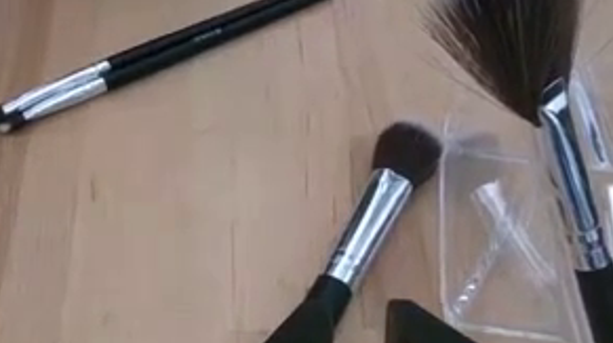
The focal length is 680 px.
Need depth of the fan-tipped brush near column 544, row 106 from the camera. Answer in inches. 5.1 inches
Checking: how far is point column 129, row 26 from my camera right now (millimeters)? 273 millimeters
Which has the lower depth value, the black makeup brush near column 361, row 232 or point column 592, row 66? the black makeup brush near column 361, row 232
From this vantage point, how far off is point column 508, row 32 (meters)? 0.124 meters
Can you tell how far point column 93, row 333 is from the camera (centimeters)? 19.5 centimeters
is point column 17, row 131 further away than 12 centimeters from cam yes
